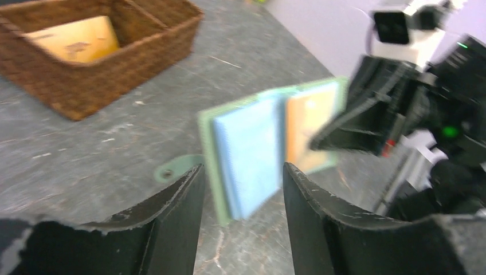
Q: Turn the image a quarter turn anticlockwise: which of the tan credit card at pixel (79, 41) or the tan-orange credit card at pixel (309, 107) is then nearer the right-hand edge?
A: the tan-orange credit card
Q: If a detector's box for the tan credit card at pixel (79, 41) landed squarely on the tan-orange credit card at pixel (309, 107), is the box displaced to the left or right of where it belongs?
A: right
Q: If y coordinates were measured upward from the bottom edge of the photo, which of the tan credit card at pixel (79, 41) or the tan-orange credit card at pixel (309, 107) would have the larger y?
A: the tan credit card
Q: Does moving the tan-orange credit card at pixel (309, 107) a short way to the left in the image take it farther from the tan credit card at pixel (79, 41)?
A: no
